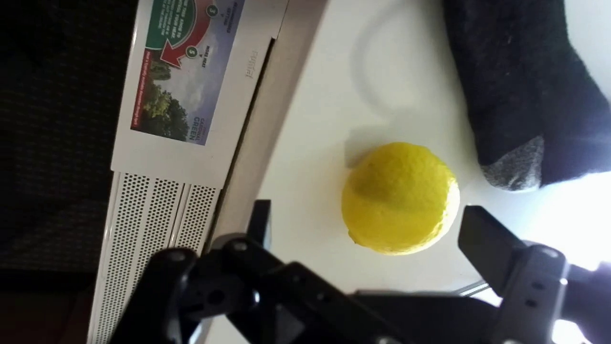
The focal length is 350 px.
### Explaining to a person looking back at the camera: is the dark sock at pixel (537, 104) on their left or right relative to the lemon?
left

### Seen from the camera, which direction should I sweep my arm to get from the lemon over to the dark sock at pixel (537, 104): right or left?
right

